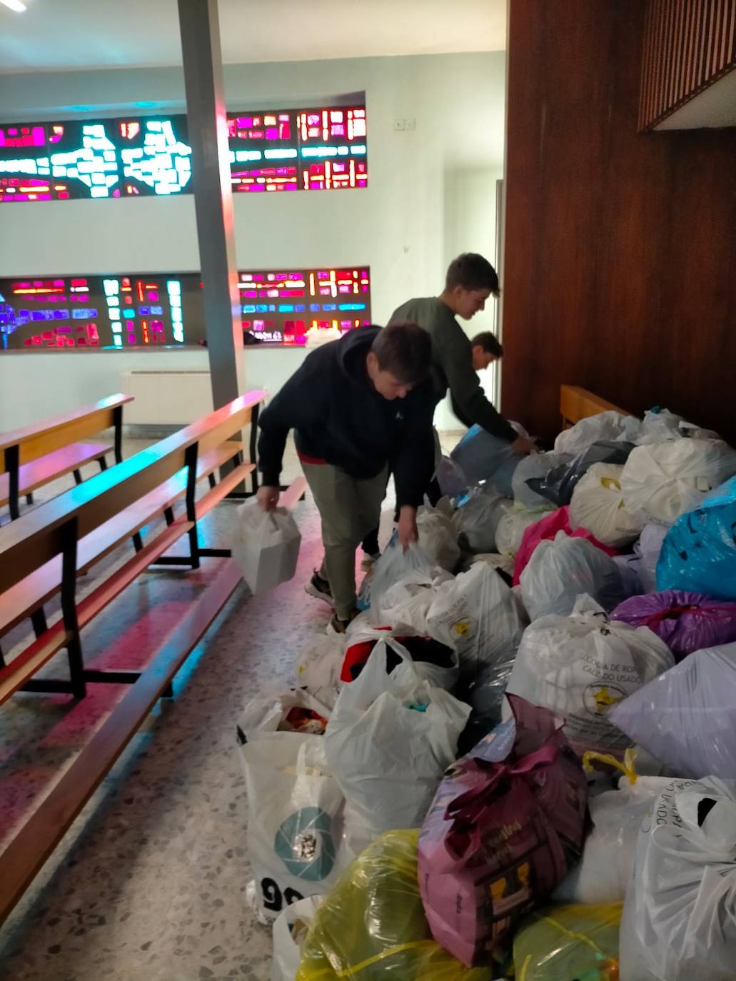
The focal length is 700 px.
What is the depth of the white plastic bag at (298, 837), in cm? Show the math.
Endpoints: (263, 732), (273, 920)
True span: about 35.9 cm
Span in the image = sqrt((273 - 263)^2 + (920 - 732)^2) = 188 px
Distance from the camera = focal length * true span / span in the image = 700 * 35.9 / 188 = 133.7 cm
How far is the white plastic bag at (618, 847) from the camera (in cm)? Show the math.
Endpoints: (638, 776), (583, 903)
True span: about 19.5 cm
Span in the image = sqrt((638 - 583)^2 + (903 - 776)^2) = 138 px
Distance from the camera = focal length * true span / span in the image = 700 * 19.5 / 138 = 98.9 cm
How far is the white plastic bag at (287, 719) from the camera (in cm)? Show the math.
Endpoints: (237, 724), (327, 714)
True span: about 21.3 cm
Span in the image = sqrt((327 - 237)^2 + (724 - 714)^2) = 91 px
Distance from the camera = focal length * true span / span in the image = 700 * 21.3 / 91 = 163.8 cm
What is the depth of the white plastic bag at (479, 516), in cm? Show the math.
Endpoints: (489, 489), (468, 551)
True span: about 26.2 cm
Span in the image = sqrt((489 - 468)^2 + (551 - 489)^2) = 65 px
Distance from the camera = focal length * true span / span in the image = 700 * 26.2 / 65 = 282.2 cm
